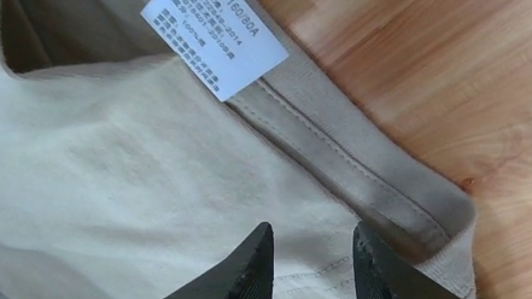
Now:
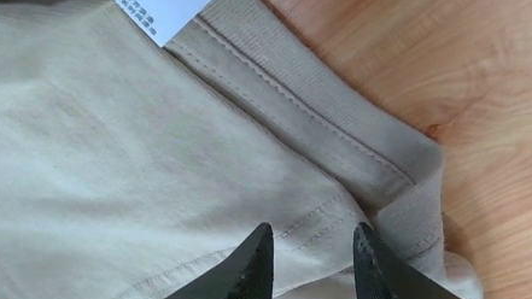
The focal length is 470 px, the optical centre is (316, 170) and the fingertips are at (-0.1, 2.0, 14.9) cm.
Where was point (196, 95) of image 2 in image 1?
[247, 142]
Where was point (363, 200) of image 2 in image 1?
[399, 247]
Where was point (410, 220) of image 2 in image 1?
[447, 273]
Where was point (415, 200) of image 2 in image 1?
[451, 255]
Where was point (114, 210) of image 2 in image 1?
[161, 240]
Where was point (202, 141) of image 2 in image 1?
[249, 183]
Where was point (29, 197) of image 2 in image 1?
[82, 224]
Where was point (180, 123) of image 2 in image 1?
[230, 166]
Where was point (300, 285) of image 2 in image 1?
out of view
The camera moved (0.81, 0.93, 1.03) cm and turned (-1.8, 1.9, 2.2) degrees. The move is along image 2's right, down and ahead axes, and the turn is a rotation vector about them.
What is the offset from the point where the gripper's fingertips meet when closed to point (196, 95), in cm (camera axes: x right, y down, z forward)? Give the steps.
Match in image 1: (247, 142)
Lens distortion: small
Without the rotation = (247, 142) rotated by (1.8, -1.9, -2.2) degrees = (230, 130)
Shift in y = 130 - 95 = 35 px
Pixels from centre = 130 - 170 = -40 px
Depth = (focal length * move down - pixels from centre * move ahead) / shift = (470 * 0.93 - (-40) * 1.03) / 35 = (437.1 - (-41.2)) / 35 = 478.3 / 35 = 13.7 cm
Right of the camera = (x - centre x) * depth / focal length = (196 - 316) * 13.7 / 470 = -3.5 cm
Down from the camera = (y - centre y) * depth / focal length = (95 - 170) * 13.7 / 470 = -2.2 cm
Offset = (right, down, depth) - fingertips = (-3.5, -2.2, 13.7) - (-0.1, 2.0, 14.9) = (-3.4, -4.2, -1.2) cm
Between the fingers? no
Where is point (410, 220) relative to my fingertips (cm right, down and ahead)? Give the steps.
Match in image 1: (447, 273)
Lens distortion: too large to triangulate
Depth by eye ≈ 13.8 cm
Right of the camera = (x - centre x) * depth / focal length = (410 - 316) * 13.8 / 470 = 2.8 cm
Down from the camera = (y - centre y) * depth / focal length = (220 - 170) * 13.8 / 470 = 1.5 cm
Offset = (right, down, depth) - fingertips = (2.8, 1.5, 13.8) - (-0.1, 2.0, 14.9) = (2.9, -0.5, -1.1) cm
Between the fingers? maybe
